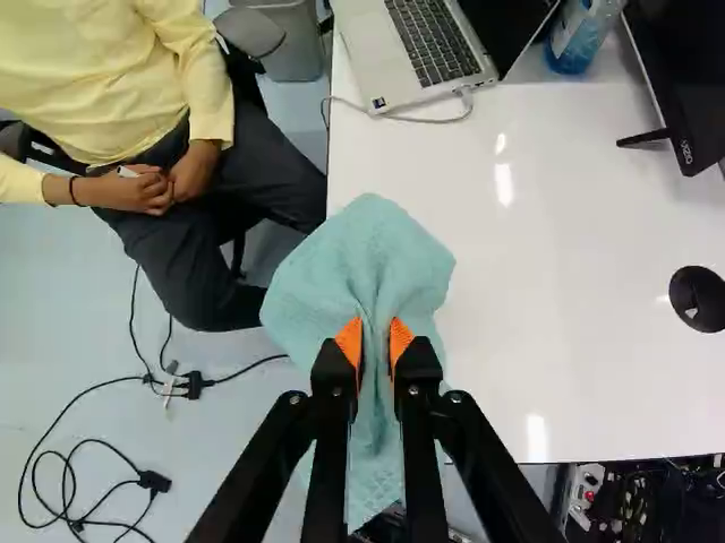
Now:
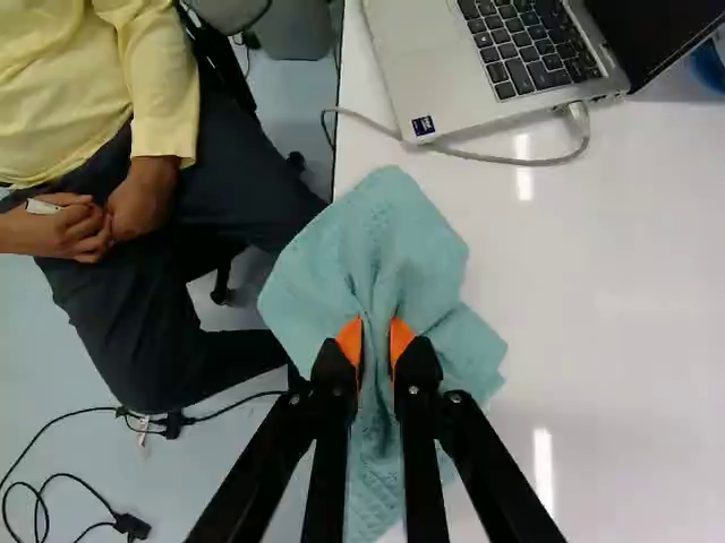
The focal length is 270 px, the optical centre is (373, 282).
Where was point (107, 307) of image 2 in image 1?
[168, 246]
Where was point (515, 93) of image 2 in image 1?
[431, 83]
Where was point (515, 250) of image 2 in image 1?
[432, 166]
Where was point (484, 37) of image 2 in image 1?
[413, 54]
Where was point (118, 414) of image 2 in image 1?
[144, 382]
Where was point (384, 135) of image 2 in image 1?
[357, 111]
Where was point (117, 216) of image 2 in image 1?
[177, 182]
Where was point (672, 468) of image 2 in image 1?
[520, 271]
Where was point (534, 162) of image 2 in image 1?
[442, 121]
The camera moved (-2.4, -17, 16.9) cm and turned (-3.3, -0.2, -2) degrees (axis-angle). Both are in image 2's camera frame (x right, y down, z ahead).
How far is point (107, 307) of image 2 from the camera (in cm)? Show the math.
Same point in image 1: (168, 246)
Lens distortion: small
With the camera's turn undone = (168, 246) rotated by (3.3, 0.2, 2) degrees = (169, 223)
Shift in y = 223 - 307 = -84 px
Pixels from centre = 223 - 282 = -59 px
Depth = (focal length * move down - pixels from centre * move ahead) / shift = (270 * (-17) - (-59) * 16.9) / (-84) = (-4590 - (-997.1)) / (-84) = -3592.9 / (-84) = 42.8 cm
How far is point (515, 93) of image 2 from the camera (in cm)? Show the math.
Same point in image 1: (431, 83)
Lens distortion: small
With the camera's turn undone = (431, 83) rotated by (3.3, 0.2, 2) degrees = (442, 60)
Shift in x = 442 - 515 = -73 px
Pixels from centre = 442 - 373 = 69 px
Depth = (focal length * move right - pixels from centre * move ahead) / shift = (270 * (-2.4) - 69 * 16.9) / (-73) = (-648 - 1166.1) / (-73) = -1814.1 / (-73) = 24.9 cm
